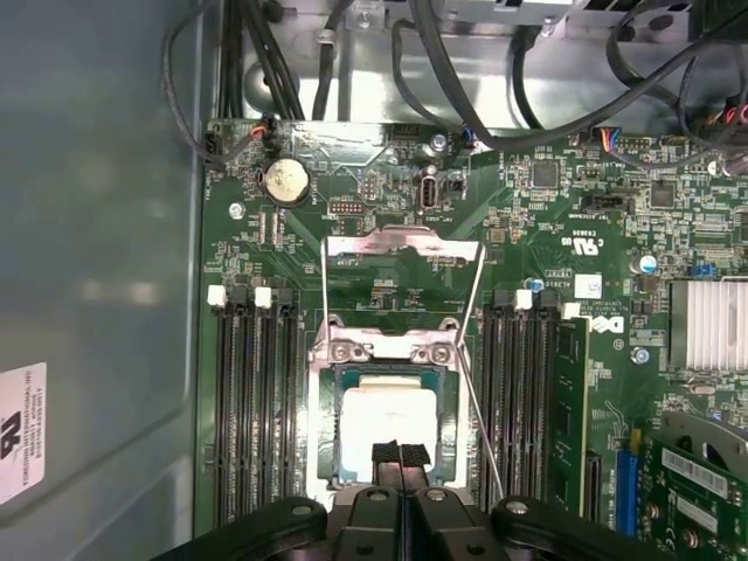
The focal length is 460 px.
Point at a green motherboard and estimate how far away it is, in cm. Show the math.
Position in the image: (388, 233)
Opposite edges: (200, 326), (669, 336)
Size in the image = √((669 - 200)² + (336 - 326)²) = 469 px
Actual size ≈ 22.7 cm
Distance = focal length · actual size / size in the image = 460 · 22.7 / 469 = 22.3 cm
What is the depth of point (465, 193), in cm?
22.3
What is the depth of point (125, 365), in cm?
15.7
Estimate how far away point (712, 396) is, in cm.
22.4
